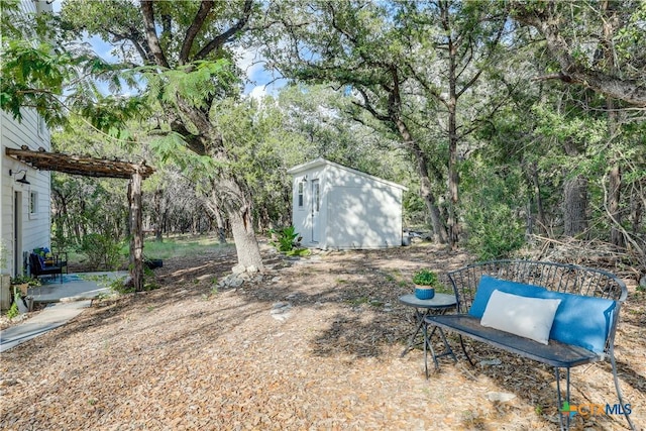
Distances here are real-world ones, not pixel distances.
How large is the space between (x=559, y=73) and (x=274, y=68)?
783 centimetres

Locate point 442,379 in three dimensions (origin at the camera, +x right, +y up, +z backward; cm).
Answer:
(101, -138, -331)

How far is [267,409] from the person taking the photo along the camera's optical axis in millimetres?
2910

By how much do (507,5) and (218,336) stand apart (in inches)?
266

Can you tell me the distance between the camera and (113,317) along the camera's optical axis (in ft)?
19.2

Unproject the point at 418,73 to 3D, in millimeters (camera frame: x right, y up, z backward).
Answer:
(2866, 4276, -11766)

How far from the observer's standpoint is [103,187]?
1662cm

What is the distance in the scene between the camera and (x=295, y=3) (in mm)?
9852

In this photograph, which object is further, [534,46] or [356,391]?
[534,46]

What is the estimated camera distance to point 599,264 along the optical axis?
22.0 ft

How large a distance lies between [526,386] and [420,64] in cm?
1010

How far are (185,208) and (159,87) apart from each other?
56.0ft

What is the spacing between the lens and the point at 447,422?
2652 mm

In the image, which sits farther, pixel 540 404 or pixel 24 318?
pixel 24 318

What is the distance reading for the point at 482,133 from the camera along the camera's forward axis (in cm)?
1181

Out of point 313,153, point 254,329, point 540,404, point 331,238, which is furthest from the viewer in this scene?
point 313,153

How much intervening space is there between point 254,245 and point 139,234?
2.26 m

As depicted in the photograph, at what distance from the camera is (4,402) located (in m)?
3.28

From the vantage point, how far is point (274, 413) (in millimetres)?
2852

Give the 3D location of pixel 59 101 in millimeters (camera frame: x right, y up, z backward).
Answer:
(-3081, 1331, -4570)

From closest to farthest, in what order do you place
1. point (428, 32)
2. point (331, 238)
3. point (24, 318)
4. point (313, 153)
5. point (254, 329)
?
point (254, 329)
point (24, 318)
point (428, 32)
point (331, 238)
point (313, 153)

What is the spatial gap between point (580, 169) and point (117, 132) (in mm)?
6264
